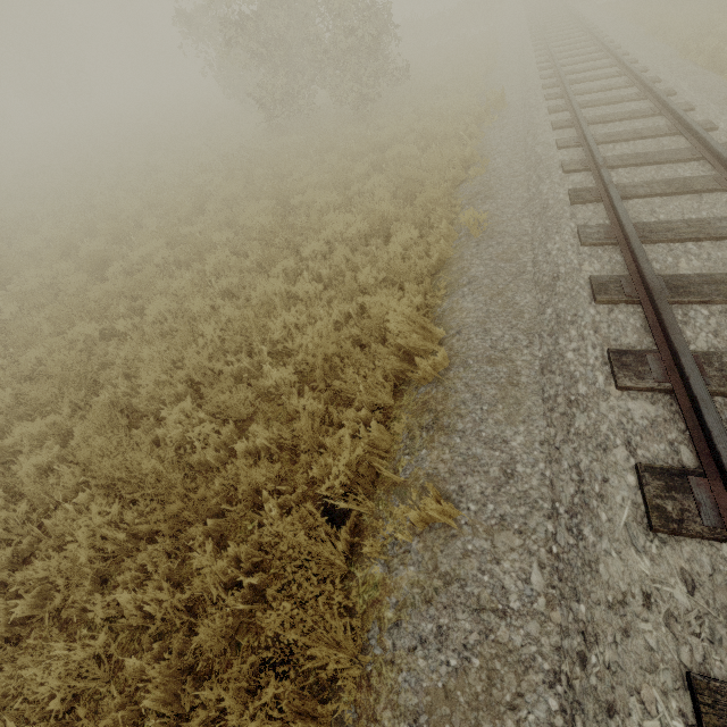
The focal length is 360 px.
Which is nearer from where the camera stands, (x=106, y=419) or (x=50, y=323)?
(x=106, y=419)

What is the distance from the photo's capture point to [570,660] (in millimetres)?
2160

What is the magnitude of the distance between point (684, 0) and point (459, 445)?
25.2 meters

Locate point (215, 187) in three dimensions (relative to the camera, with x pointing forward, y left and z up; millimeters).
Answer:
(10828, 4416, 5228)

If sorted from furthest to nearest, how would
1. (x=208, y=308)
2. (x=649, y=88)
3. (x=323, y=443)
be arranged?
(x=649, y=88) > (x=208, y=308) > (x=323, y=443)

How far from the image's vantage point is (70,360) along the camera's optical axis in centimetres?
553

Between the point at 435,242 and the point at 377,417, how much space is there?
3.49 m

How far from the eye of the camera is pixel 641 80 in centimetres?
848

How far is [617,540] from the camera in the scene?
2.43m

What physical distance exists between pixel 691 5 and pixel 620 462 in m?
22.8

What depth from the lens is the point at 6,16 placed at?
98.4 feet

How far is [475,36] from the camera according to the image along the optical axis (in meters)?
20.8

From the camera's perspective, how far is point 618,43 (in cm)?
1209

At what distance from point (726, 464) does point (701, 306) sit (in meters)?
2.05

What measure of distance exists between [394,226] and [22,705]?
7398 millimetres

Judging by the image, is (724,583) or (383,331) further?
(383,331)

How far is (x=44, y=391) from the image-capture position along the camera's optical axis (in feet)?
17.7

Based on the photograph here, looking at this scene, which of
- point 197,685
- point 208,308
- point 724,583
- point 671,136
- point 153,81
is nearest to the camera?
point 724,583

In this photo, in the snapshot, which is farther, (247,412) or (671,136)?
(671,136)

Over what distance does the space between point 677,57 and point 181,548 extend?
54.6ft

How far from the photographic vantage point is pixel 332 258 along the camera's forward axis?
22.1 ft

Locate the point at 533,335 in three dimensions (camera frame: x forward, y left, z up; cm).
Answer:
(405, -189, 31)
